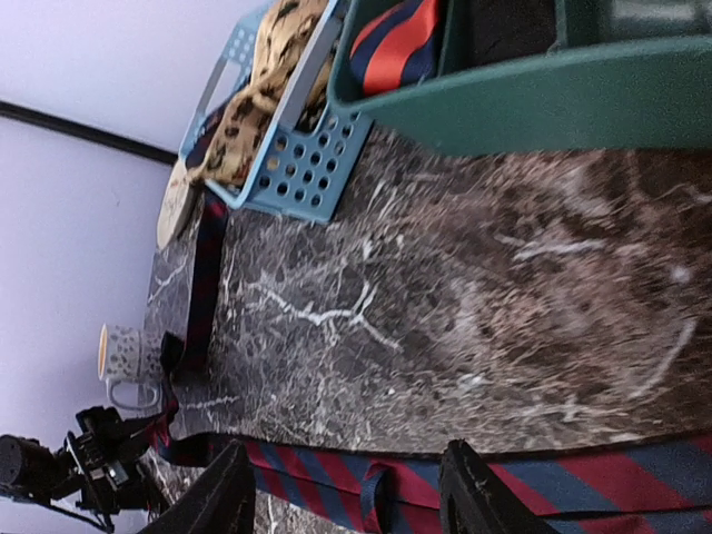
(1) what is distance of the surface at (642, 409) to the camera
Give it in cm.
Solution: Approximately 11.8 cm.
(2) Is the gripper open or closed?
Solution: The gripper is open, with its two fingers apart.
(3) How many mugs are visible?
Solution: Just one mug.
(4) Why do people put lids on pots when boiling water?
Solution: A lid traps heat, so the water boils faster.
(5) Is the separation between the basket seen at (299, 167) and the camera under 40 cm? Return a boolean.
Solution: true
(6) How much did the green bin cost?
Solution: Can't tell from the photo.
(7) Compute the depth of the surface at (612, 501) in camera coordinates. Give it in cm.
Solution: The surface at (612, 501) sits about 11.4 cm away.
